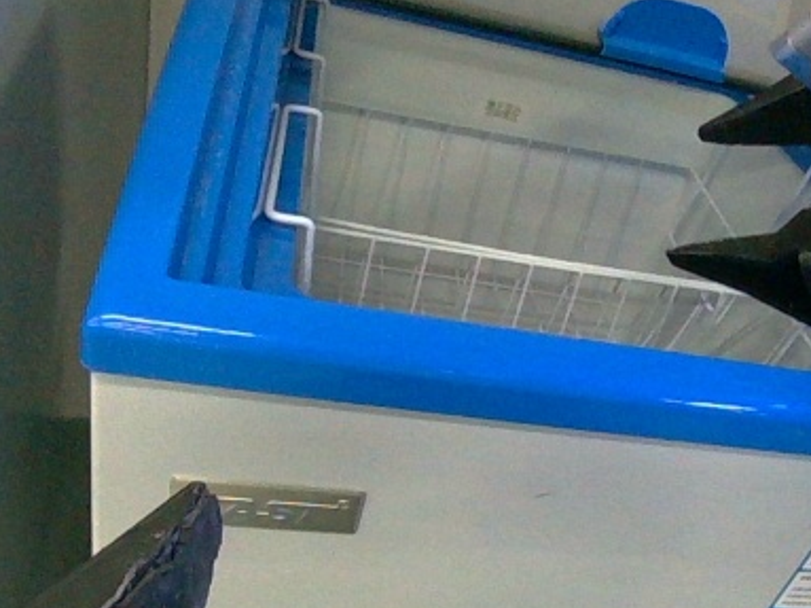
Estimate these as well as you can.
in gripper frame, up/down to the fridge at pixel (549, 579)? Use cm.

In the end effector frame, the vertical misalignment between the approach axis and the fridge at pixel (549, 579) is 20.2 cm down.

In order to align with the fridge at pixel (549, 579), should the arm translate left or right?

In the photo, the fridge at pixel (549, 579) is found to the right of the gripper.

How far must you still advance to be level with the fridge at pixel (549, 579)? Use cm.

In the gripper's forward direction, the gap from the tips to the fridge at pixel (549, 579) measures 18.7 cm.

